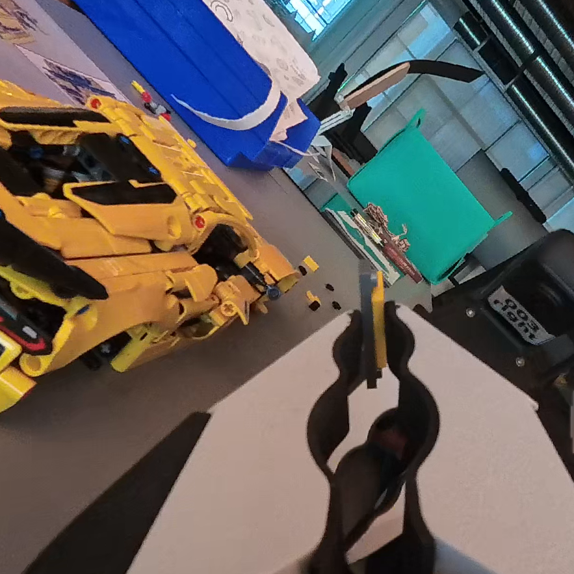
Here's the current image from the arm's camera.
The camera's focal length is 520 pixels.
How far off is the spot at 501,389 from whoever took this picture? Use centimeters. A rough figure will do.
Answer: 9 centimeters.
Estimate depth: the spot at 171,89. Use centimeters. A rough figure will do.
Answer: 63 centimeters.
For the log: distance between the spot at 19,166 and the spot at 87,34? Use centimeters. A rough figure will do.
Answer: 46 centimeters.
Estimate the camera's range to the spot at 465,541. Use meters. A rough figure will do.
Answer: 0.06 meters.
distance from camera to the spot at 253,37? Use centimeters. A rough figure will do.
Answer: 73 centimeters.
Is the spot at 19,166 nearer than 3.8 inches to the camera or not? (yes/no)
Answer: No.
